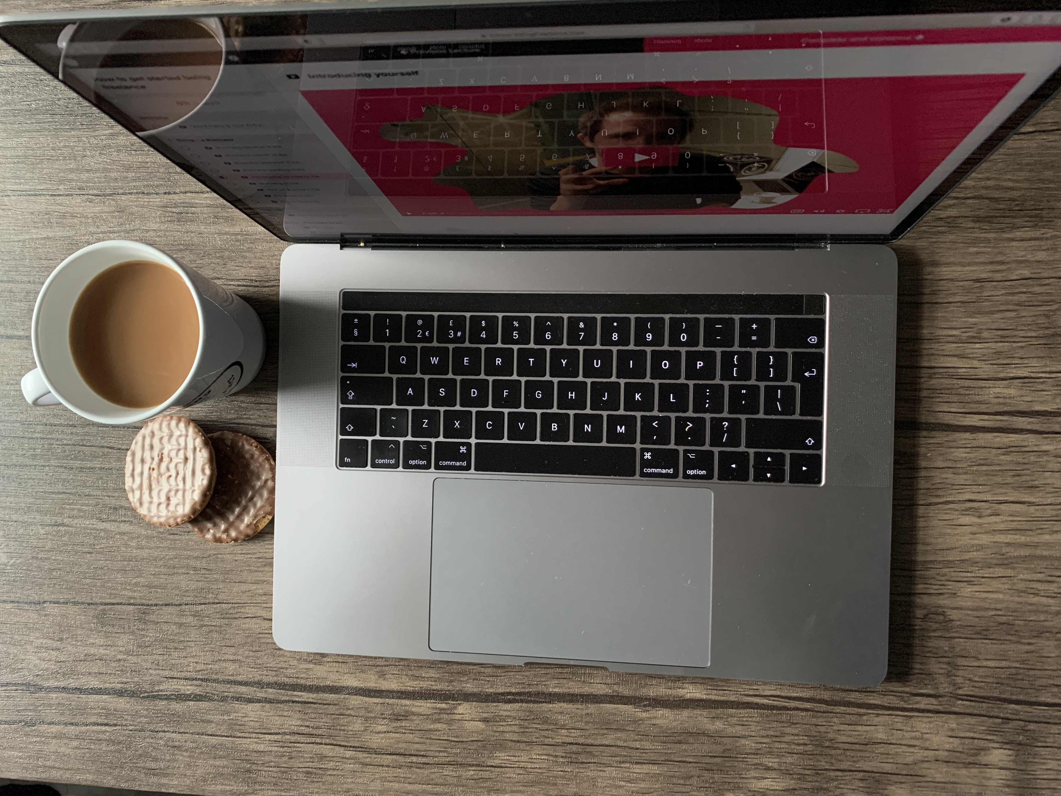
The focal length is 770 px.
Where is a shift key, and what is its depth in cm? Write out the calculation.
Position in the image: (782, 434)
Edge pixels: (744, 432), (820, 435)
Span in the image = √((820 − 744)² + (435 − 432)²) = 76 px
True span ≈ 4.3 cm
Distance = focal length × true span / span in the image = 770 × 4.3 / 76 = 43.6 cm
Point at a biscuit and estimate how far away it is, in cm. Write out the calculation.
Position in the image: (238, 490)
Edge pixels: (227, 541), (248, 437)
Span in the image = √((248 − 227)² + (541 − 437)²) = 106 px
True span ≈ 6.4 cm
Distance = focal length × true span / span in the image = 770 × 6.4 / 106 = 46.5 cm
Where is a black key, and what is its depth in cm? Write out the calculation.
Position in the image: (556, 459)
Edge pixels: (475, 455), (635, 462)
Span in the image = √((635 − 475)² + (462 − 455)²) = 160 px
True span ≈ 9.0 cm
Distance = focal length × true span / span in the image = 770 × 9.0 / 160 = 43.3 cm
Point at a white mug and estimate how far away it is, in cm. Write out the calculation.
Position in the image: (213, 353)
Edge pixels: (33, 337), (264, 341)
Span in the image = √((264 − 33)² + (341 − 337)²) = 231 px
True span ≈ 12.2 cm
Distance = focal length × true span / span in the image = 770 × 12.2 / 231 = 40.7 cm
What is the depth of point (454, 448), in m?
0.443
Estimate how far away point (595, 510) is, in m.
0.436
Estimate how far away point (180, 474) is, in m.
0.457
